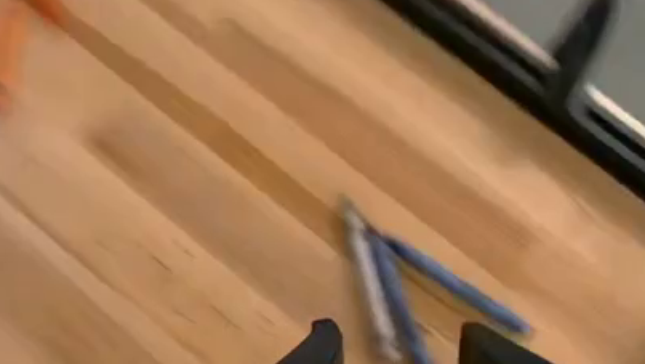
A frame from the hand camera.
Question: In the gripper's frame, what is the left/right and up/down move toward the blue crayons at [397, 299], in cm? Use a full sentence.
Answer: Move the gripper 0.8 centimeters to the right and 6.2 centimeters down.

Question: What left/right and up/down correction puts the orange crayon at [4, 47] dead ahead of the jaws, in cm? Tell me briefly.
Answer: About 21.2 centimeters to the left and 6.4 centimeters up.

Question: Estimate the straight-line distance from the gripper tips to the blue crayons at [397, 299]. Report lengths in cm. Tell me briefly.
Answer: Approximately 16.6 centimeters.

